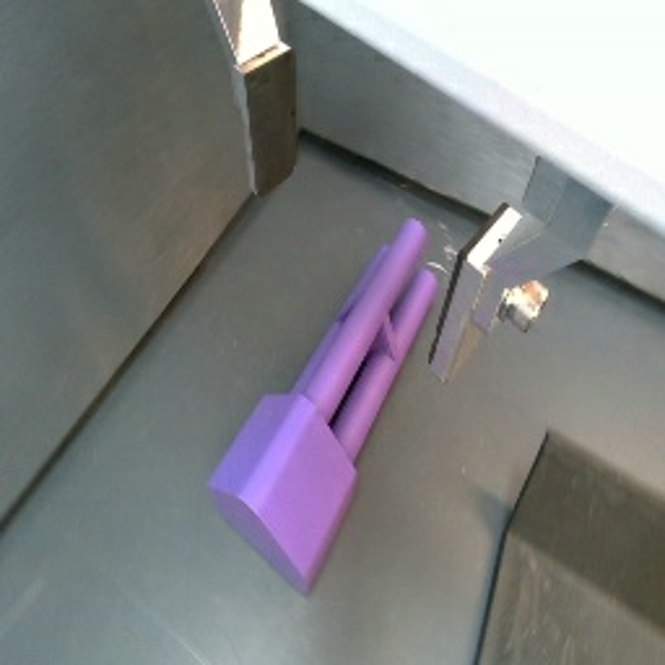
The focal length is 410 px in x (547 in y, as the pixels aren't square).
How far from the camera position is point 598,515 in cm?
17.4

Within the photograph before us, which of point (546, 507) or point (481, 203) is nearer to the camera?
point (546, 507)

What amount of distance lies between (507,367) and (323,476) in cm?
13.0

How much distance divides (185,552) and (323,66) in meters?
0.26

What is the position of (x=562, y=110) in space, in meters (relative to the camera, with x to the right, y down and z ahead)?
(0.037, -0.026, 0.062)

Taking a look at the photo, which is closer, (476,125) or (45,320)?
(45,320)

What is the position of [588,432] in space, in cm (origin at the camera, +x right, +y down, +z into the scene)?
(14.3, 4.0, 21.9)

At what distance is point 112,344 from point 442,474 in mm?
183

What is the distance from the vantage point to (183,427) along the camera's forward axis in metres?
0.22

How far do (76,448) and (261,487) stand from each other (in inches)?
4.77

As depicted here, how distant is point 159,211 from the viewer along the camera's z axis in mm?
240

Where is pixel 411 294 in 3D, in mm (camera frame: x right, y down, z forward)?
(50, -18, 236)

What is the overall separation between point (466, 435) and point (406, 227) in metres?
0.09

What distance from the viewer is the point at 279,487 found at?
0.15 meters

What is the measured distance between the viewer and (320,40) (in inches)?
11.94

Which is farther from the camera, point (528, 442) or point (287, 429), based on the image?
point (528, 442)

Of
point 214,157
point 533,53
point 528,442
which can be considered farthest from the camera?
point 214,157

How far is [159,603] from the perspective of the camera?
18.0 centimetres

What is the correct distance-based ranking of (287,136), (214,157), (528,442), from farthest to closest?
(214,157) > (528,442) > (287,136)

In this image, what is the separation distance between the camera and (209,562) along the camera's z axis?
0.618 ft

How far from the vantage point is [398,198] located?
29.5cm

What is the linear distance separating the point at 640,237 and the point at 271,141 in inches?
9.19

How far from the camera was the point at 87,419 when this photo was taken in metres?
0.22
